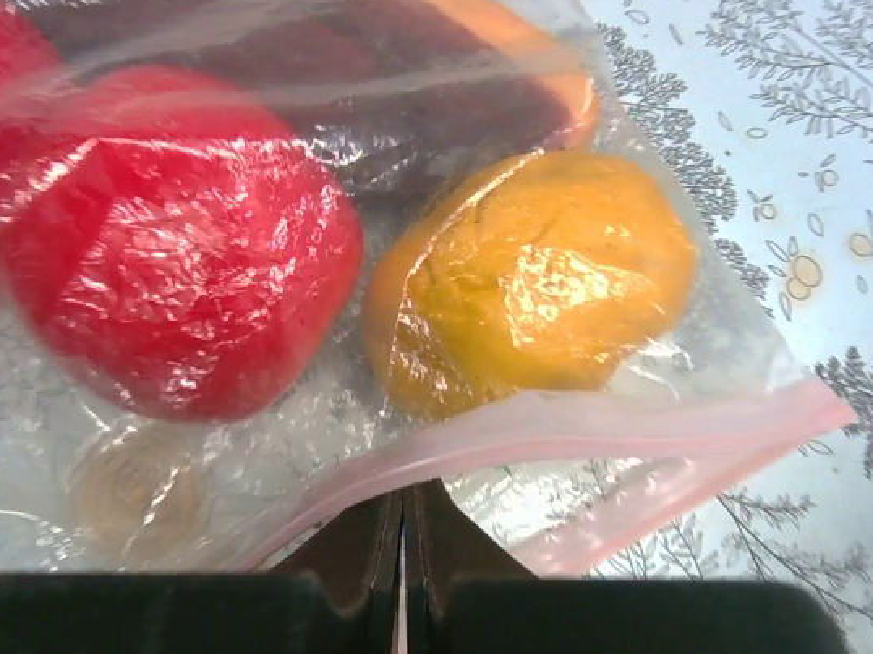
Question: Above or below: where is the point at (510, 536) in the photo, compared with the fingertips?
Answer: Below.

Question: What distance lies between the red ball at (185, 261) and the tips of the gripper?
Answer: About 7 centimeters.

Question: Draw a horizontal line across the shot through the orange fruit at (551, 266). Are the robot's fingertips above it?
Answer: No.

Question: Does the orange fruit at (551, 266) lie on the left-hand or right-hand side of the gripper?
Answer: Right.

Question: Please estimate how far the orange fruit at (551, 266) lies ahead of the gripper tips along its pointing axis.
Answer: About 4 centimeters.

